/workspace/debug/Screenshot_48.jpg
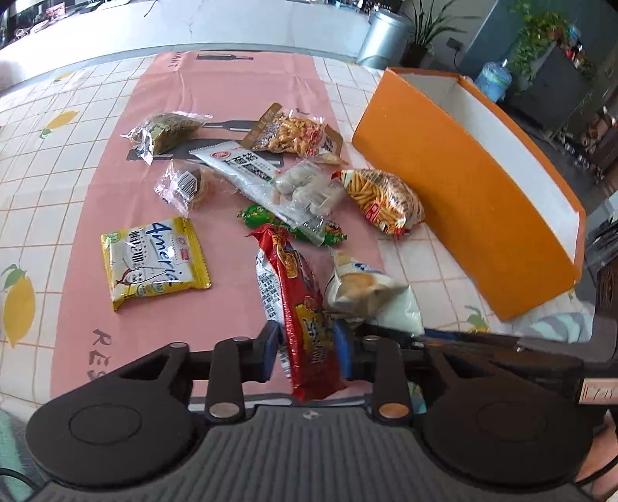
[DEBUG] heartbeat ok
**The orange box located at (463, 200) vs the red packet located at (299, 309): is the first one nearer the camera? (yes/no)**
no

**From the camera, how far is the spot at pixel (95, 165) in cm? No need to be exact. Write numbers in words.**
twenty-four centimetres

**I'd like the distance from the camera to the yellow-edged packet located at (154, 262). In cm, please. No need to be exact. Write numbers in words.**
twenty centimetres

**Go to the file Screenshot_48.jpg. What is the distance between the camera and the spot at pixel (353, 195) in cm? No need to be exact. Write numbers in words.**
twenty-seven centimetres

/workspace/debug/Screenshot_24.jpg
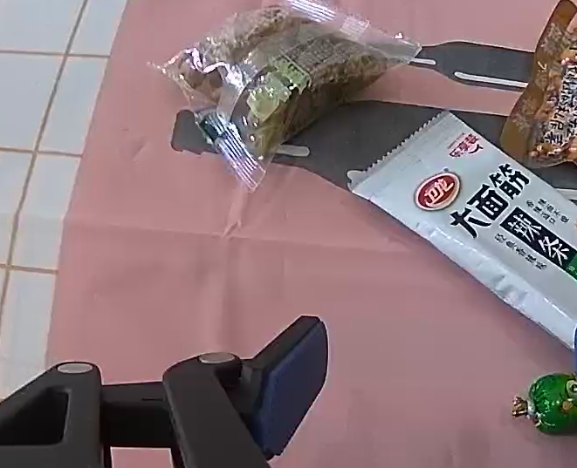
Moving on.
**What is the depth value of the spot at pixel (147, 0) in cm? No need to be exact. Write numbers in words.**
twenty-eight centimetres

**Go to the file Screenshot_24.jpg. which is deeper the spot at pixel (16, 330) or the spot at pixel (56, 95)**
the spot at pixel (56, 95)

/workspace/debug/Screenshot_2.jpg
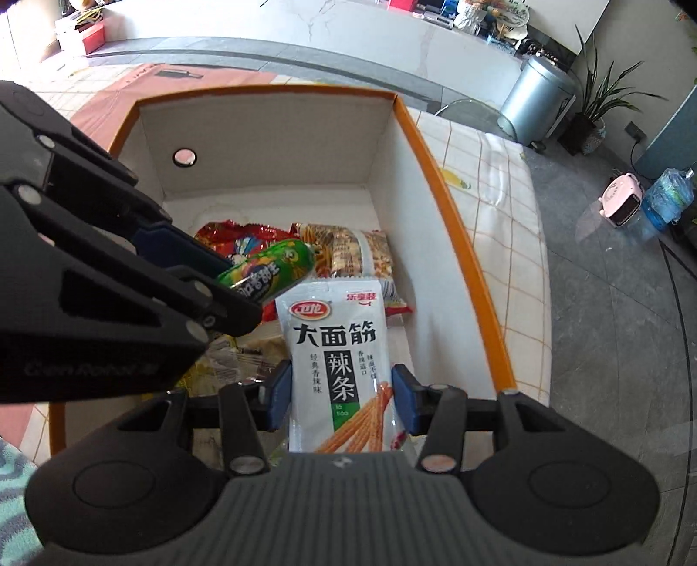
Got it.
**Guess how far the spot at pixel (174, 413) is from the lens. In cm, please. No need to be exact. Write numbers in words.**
seven centimetres

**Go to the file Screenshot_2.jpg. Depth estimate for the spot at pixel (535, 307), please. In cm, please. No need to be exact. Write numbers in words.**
thirty centimetres

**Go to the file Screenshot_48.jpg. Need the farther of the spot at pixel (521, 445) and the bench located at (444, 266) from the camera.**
the bench located at (444, 266)

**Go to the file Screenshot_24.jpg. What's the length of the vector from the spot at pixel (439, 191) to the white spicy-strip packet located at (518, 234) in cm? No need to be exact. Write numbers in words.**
three centimetres

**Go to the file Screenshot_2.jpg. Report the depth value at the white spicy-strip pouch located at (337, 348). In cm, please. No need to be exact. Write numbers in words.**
fifteen centimetres

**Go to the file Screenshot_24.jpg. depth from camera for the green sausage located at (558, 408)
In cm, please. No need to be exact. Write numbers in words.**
twenty centimetres

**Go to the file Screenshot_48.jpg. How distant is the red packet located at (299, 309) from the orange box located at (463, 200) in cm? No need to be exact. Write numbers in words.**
twenty-two centimetres

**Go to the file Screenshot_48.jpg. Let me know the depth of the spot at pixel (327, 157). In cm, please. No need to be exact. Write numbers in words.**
twenty-nine centimetres

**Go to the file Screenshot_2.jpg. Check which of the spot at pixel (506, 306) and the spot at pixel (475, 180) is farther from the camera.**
the spot at pixel (475, 180)

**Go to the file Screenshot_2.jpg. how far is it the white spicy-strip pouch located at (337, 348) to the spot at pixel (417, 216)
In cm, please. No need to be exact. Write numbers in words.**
twelve centimetres

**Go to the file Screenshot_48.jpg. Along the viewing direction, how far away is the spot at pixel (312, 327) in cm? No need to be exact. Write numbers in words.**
fourteen centimetres

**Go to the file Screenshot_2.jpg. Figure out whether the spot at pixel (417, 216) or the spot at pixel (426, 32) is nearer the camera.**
the spot at pixel (417, 216)

